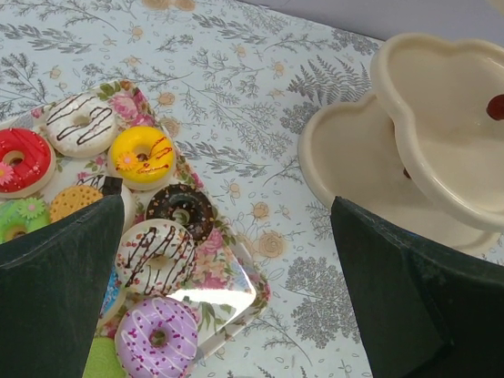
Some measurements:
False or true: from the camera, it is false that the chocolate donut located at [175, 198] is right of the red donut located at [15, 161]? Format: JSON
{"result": "false"}
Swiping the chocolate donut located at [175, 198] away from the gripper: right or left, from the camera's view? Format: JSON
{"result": "left"}
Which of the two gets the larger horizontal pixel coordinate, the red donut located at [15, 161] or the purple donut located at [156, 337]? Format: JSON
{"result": "the purple donut"}
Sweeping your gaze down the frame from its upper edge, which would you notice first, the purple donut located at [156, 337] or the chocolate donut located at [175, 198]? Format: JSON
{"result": "the chocolate donut"}
